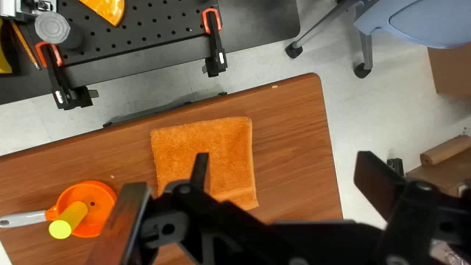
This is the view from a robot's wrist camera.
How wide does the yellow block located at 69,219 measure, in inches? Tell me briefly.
To grasp the yellow block located at 69,219, the gripper must open about 1.1 in.
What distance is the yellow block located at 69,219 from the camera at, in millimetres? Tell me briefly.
Along the camera's viewing axis, the yellow block located at 69,219 is 389 mm out.
